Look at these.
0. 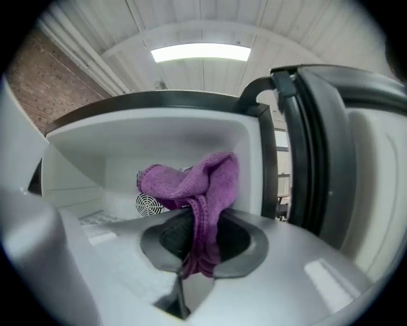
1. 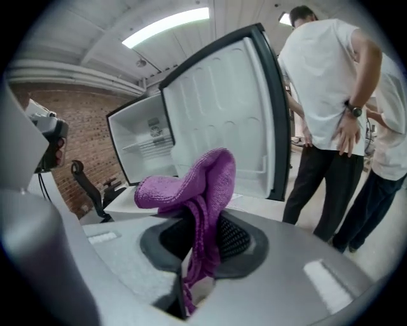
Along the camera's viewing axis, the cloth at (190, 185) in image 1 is three inches out.
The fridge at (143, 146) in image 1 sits twenty-four inches from the camera.
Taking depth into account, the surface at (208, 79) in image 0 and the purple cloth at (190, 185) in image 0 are seventy-six inches apart.
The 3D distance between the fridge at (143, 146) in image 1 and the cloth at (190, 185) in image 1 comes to twenty-seven inches.
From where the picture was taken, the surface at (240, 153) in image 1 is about ten inches away.
